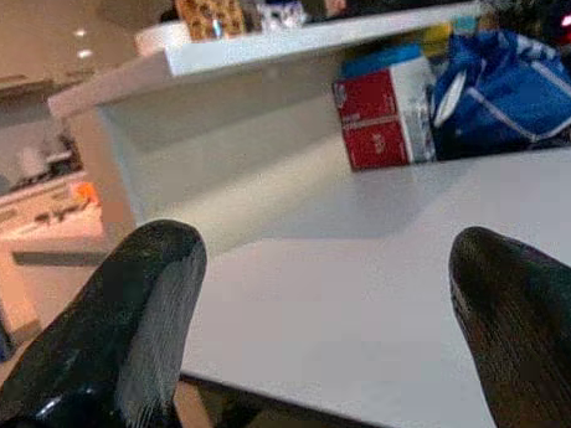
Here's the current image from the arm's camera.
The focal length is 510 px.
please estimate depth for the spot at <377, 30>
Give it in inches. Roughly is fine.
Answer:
~34 in
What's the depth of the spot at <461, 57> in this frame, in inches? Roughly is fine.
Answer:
~37 in
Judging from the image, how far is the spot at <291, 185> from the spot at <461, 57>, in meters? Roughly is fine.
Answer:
~0.40 m
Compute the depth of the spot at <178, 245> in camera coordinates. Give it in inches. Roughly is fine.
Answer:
~3 in
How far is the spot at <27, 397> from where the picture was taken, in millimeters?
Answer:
~58 mm
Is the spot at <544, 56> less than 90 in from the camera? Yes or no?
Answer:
yes
